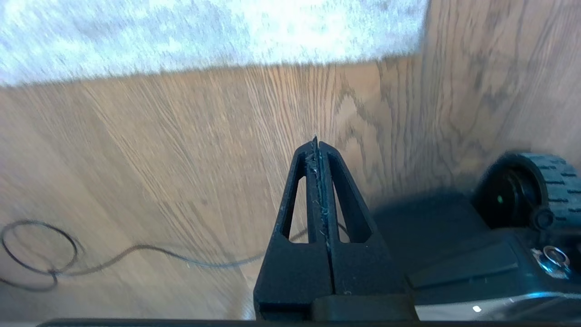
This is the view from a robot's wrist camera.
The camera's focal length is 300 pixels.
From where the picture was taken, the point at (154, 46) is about 38.6 cm away.
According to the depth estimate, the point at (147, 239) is 71.9 cm from the camera.
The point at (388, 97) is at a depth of 43.0 cm.
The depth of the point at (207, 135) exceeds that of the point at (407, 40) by 14.1 cm.
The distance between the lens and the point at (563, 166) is 40.2 cm.
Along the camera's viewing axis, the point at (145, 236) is 71.0 cm out.
